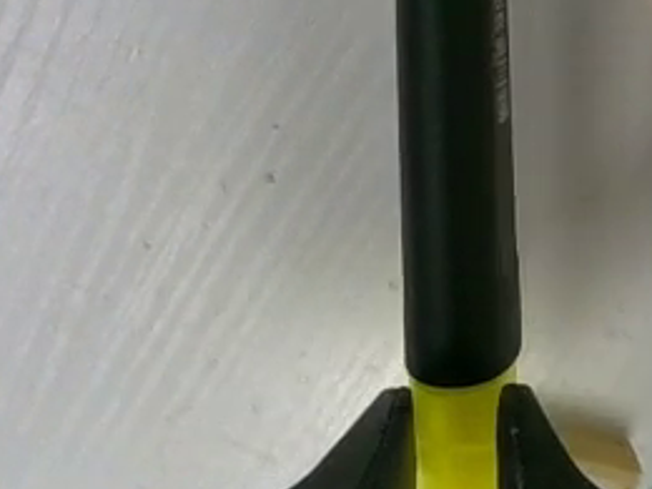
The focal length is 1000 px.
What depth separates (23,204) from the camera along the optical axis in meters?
0.183

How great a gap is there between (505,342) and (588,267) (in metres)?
0.045

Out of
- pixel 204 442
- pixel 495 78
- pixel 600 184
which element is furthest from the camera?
pixel 204 442

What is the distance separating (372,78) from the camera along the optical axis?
17.0cm

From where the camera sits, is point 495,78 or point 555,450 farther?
point 495,78

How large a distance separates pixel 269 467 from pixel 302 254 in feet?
0.146

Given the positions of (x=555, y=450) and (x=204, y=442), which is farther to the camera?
(x=204, y=442)

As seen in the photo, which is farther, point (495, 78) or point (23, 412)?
point (23, 412)

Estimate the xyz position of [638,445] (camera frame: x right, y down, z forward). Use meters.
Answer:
(0.061, 0.039, 0.186)

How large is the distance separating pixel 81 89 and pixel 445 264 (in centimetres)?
7.5

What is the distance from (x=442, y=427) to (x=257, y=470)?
6.5cm

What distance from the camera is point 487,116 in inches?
5.25

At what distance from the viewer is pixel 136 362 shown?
19.1cm

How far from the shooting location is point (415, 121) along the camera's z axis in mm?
135

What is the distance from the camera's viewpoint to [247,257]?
182mm

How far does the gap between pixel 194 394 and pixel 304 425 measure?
2.1 centimetres

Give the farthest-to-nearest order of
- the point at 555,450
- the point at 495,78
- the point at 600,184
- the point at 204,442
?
the point at 204,442 > the point at 600,184 > the point at 495,78 > the point at 555,450

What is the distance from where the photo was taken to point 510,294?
0.138 meters

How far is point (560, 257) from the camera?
176 millimetres

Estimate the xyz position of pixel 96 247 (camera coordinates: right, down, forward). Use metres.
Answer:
(-0.040, 0.001, 0.185)

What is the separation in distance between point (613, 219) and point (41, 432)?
0.376ft

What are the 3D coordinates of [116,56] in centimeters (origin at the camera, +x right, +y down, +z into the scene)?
(-3.4, -3.1, 17.3)

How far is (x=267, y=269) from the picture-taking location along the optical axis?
0.183 metres
